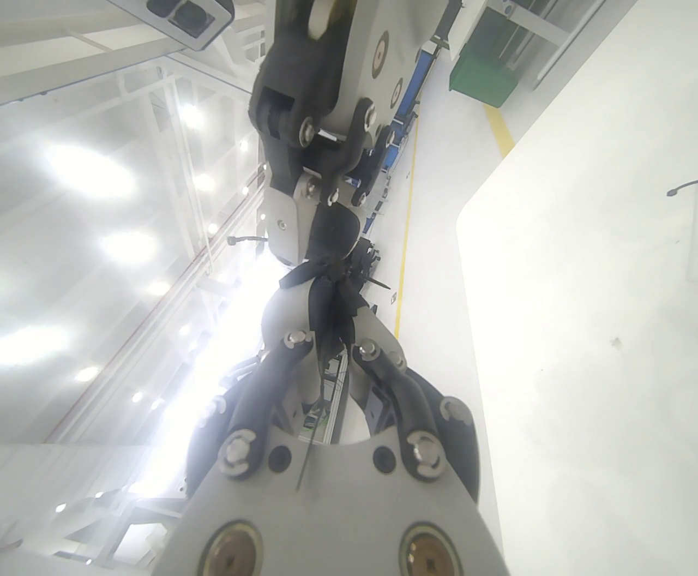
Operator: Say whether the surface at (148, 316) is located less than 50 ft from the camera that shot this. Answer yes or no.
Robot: yes
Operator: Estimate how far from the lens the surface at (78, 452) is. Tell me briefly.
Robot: About 33.2 ft.
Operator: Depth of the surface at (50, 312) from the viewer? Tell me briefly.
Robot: Maybe 23.3 ft.
